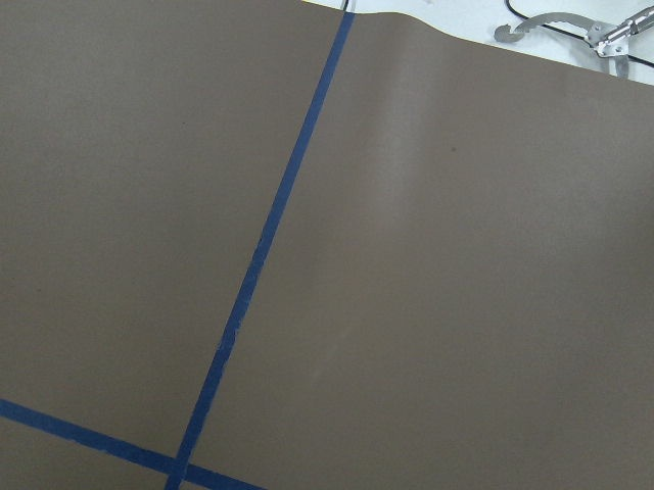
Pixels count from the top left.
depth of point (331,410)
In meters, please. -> 0.315 m from the camera.
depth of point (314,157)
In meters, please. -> 0.384 m from the camera.
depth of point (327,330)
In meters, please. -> 0.334 m from the camera.
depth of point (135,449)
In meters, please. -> 0.305 m from the camera.
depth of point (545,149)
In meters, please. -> 0.389 m from the camera.
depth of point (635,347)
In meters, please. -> 0.331 m from the camera.
